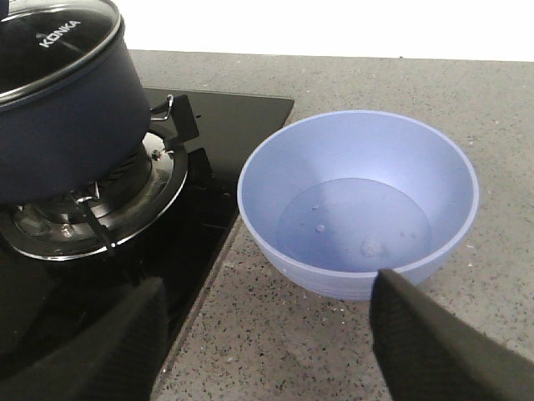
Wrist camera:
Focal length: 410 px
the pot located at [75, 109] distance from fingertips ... 214 mm
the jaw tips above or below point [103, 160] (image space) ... below
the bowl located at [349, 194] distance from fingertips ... 216 mm
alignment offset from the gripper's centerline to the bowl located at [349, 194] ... 65 mm to the right, 44 mm down
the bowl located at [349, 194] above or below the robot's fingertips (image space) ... above
